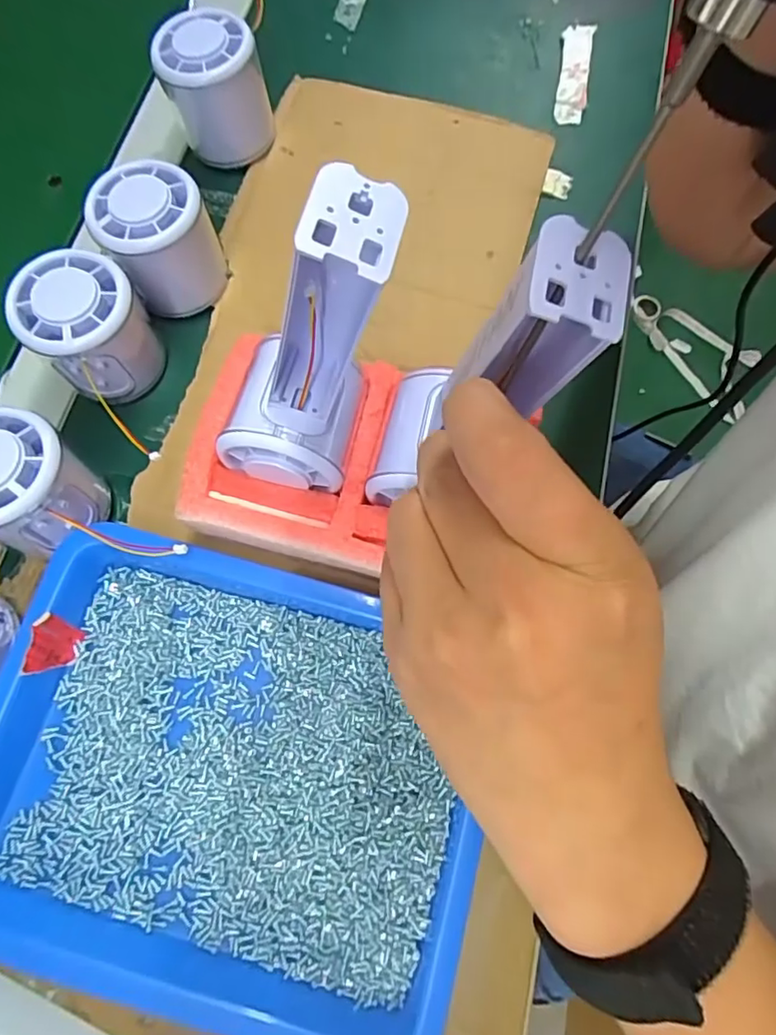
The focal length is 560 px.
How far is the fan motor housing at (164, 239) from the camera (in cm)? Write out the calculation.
Edge pixels: (107, 171), (213, 306)
Real size ≈ 9.2 cm
Size in the image = √((213 - 107)² + (306 - 171)²) = 172 px
Distance from the camera = focal length · real size / size in the image = 560 · 9.2 / 172 = 30.0 cm
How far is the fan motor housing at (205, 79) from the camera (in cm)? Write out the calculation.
Edge pixels: (194, 9), (232, 169)
Real size ≈ 9.8 cm
Size in the image = √((232 - 194)² + (169 - 9)²) = 164 px
Distance from the camera = focal length · real size / size in the image = 560 · 9.8 / 164 = 33.5 cm
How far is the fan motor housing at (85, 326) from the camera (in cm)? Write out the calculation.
Edge pixels: (23, 266), (160, 379)
Real size ≈ 9.0 cm
Size in the image = √((160 - 23)² + (379 - 266)²) = 178 px
Distance from the camera = focal length · real size / size in the image = 560 · 9.0 / 178 = 28.3 cm
